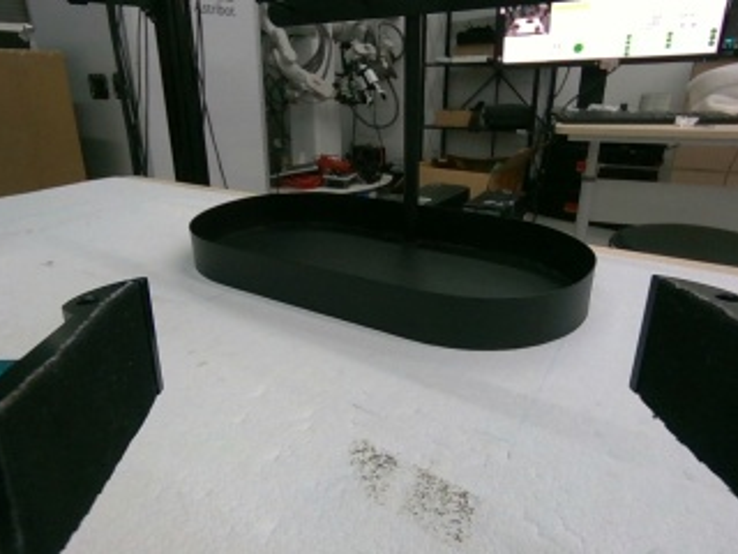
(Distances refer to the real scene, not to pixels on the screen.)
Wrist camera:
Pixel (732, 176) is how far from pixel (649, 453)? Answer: 2.19 meters or so.
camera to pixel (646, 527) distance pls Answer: Roughly 0.16 meters.
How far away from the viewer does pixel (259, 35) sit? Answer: Approximately 2.55 meters.
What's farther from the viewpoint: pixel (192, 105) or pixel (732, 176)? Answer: Pixel (732, 176).
